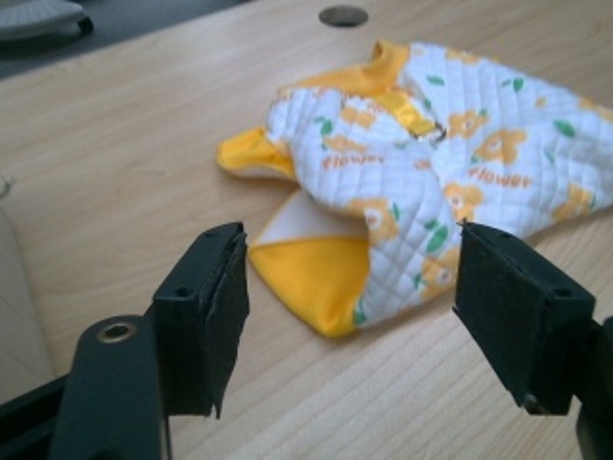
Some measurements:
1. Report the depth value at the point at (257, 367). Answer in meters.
The depth is 0.190 meters.
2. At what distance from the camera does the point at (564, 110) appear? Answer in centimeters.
Maybe 23.1 centimeters.
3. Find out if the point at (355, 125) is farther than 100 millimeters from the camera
Yes
